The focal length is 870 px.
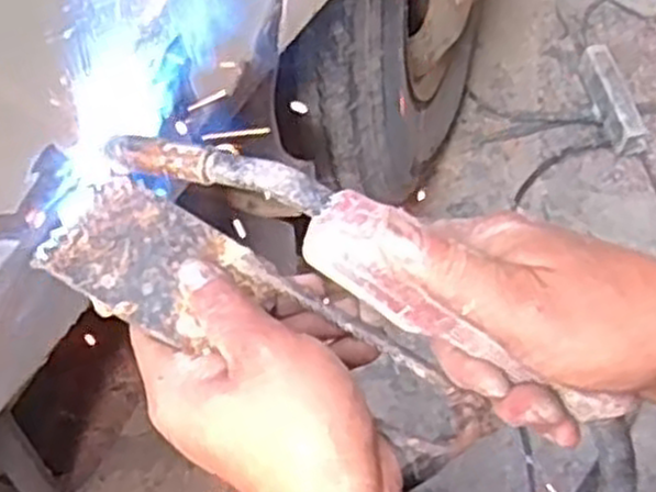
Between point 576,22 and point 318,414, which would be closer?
point 318,414

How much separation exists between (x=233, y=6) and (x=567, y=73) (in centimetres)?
97.5

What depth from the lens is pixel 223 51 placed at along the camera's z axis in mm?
512

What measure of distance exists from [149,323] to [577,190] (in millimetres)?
937

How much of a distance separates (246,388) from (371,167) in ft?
1.844

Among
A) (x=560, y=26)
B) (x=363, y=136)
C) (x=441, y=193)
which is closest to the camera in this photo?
(x=363, y=136)

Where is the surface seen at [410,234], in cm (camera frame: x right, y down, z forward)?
(3.4, -0.5, 35.6)

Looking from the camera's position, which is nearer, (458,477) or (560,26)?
(458,477)

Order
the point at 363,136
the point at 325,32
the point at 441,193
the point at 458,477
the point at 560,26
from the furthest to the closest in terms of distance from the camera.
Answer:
the point at 560,26 > the point at 441,193 > the point at 458,477 > the point at 363,136 > the point at 325,32

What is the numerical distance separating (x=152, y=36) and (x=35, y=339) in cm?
16.3

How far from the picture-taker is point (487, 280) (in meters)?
0.347

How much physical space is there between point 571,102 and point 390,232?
1.043 metres

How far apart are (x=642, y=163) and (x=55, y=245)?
40.47 inches

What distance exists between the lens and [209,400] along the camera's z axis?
35.8 centimetres

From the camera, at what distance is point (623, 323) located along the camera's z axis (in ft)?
1.113

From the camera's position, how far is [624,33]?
141.1cm

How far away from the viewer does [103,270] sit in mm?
405

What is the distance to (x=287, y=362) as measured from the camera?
0.355 m

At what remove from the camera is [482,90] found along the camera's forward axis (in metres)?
1.338

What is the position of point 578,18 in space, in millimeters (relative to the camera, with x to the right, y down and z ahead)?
(407, -371, 1429)

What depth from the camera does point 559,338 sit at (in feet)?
1.112

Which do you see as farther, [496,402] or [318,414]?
[496,402]

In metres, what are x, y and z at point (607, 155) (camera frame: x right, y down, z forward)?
(0.397, -0.129, 1.250)
